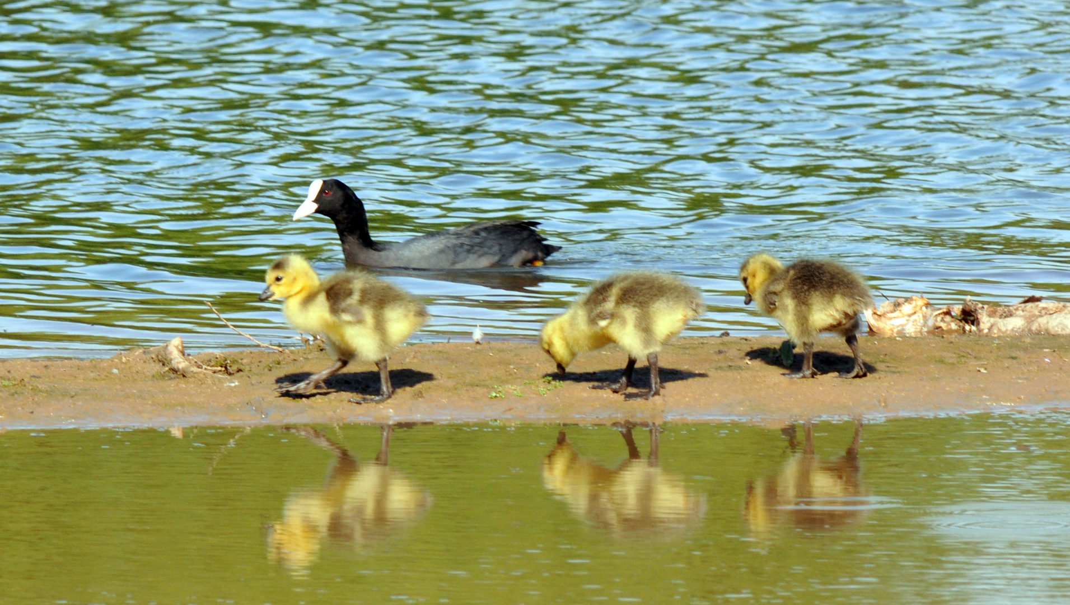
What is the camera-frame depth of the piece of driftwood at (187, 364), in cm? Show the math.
Opposite edges: (173, 339), (221, 372)
Physical size across the line of sight ≈ 34.0 cm
Size in pixels = √((221 − 173)² + (372 − 339)²) = 58 px
Focal length ≈ 2810 px
Distance = focal length × physical size / size in pixels = 2810 × 34.0 / 58 = 1647.2 cm
